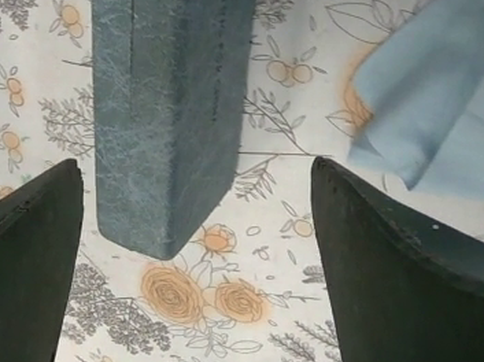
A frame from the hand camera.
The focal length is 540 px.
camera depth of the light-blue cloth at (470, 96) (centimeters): 17.7
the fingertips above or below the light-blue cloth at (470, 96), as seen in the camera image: below
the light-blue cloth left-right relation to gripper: right
